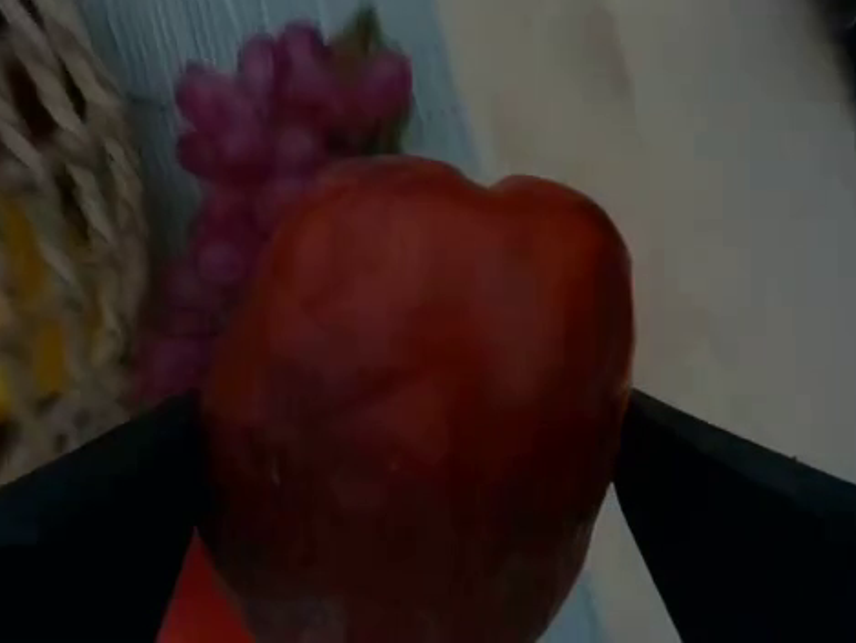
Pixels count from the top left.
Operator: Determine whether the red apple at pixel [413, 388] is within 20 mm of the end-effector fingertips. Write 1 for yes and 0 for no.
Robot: 0
